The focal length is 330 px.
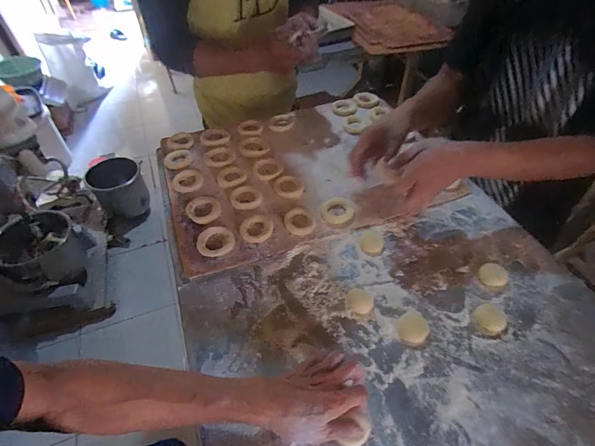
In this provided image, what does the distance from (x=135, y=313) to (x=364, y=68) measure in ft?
5.917

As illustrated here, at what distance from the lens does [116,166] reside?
1763 mm

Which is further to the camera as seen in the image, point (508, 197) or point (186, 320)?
point (508, 197)

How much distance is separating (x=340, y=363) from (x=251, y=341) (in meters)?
0.137

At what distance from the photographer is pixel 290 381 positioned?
382 millimetres

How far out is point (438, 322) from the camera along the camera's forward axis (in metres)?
0.492

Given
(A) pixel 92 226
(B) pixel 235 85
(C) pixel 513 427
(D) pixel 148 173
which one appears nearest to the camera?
(C) pixel 513 427

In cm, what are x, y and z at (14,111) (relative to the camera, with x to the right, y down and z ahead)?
(-131.9, -51.8, 155.5)

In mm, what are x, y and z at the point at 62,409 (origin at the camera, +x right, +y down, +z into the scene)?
(-236, 188, 326)

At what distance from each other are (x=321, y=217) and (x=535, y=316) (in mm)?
381

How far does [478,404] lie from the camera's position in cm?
41.7

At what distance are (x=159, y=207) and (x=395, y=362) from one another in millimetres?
1721

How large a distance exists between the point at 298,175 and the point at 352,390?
442 millimetres

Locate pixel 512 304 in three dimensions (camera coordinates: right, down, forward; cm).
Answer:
(34.3, 13.0, 51.1)

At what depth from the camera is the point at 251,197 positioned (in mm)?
656

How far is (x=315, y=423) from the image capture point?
0.352 metres

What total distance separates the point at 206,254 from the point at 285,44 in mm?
518

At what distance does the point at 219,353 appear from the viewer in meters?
0.457

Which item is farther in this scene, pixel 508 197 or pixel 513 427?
pixel 508 197

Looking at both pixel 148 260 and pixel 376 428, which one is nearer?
pixel 376 428

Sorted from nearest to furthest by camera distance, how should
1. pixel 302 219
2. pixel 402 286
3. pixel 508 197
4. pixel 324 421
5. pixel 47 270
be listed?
pixel 324 421 < pixel 402 286 < pixel 302 219 < pixel 508 197 < pixel 47 270

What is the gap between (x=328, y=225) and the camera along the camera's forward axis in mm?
613

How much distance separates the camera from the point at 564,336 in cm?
47.6
